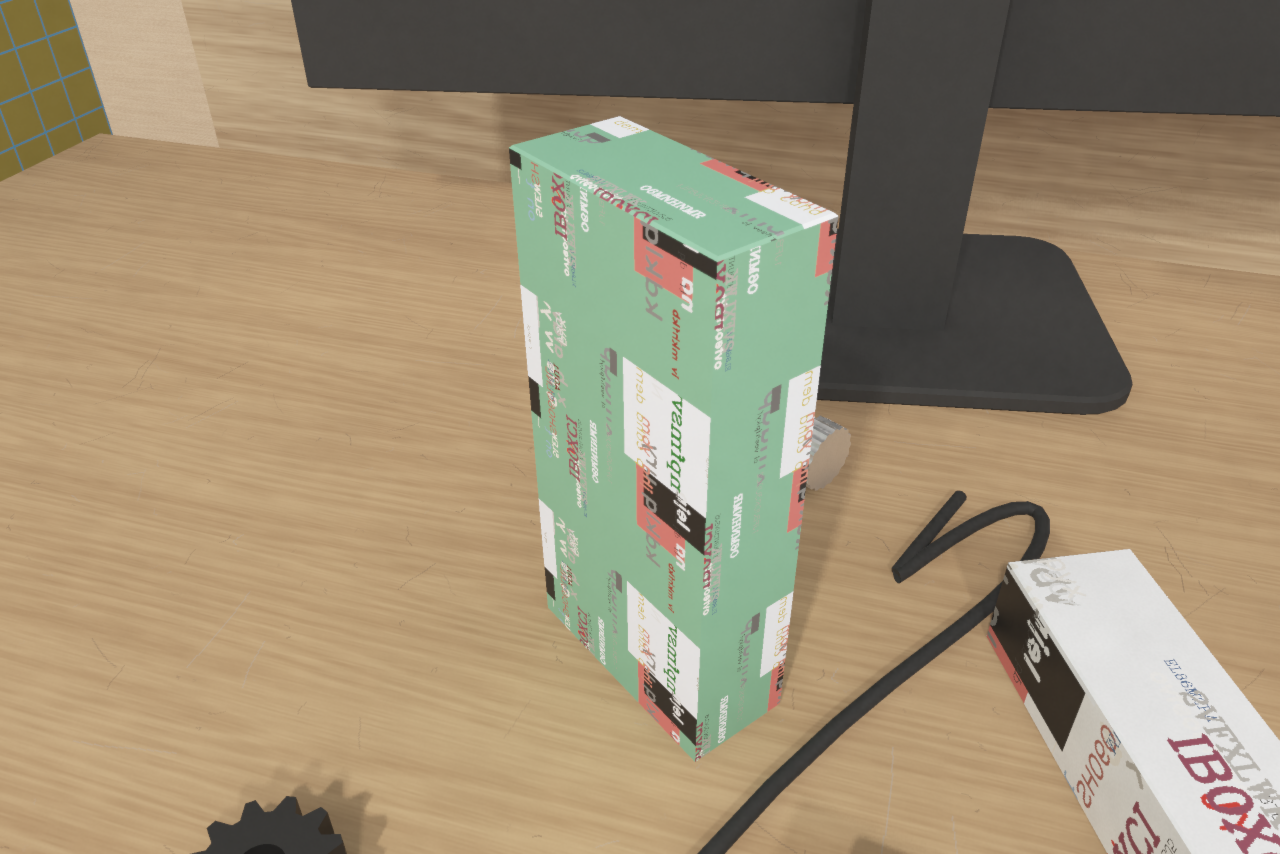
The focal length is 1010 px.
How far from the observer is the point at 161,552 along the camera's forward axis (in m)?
0.39

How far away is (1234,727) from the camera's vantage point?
10.92 inches

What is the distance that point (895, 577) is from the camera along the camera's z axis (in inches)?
14.78

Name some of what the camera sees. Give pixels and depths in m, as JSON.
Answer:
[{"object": "box", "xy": [671, 411], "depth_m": 0.246}]

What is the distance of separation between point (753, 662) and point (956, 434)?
0.19 meters

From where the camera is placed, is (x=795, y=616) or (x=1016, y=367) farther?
(x=1016, y=367)

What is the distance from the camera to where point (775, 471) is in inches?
10.31

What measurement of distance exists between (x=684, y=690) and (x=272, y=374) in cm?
29.1

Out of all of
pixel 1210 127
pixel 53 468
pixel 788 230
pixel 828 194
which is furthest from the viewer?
pixel 828 194

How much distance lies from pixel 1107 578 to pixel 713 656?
0.14 meters

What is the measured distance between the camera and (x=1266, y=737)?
0.901 feet

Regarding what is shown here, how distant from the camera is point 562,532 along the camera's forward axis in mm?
328

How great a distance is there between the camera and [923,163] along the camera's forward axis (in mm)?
452

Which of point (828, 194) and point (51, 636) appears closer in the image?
point (51, 636)

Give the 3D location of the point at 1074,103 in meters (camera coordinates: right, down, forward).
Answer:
(0.197, -0.146, 0.456)

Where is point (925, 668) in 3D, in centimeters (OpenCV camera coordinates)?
(9.7, 8.2, 34.2)

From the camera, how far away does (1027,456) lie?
17.14 inches

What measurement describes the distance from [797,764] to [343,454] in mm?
240
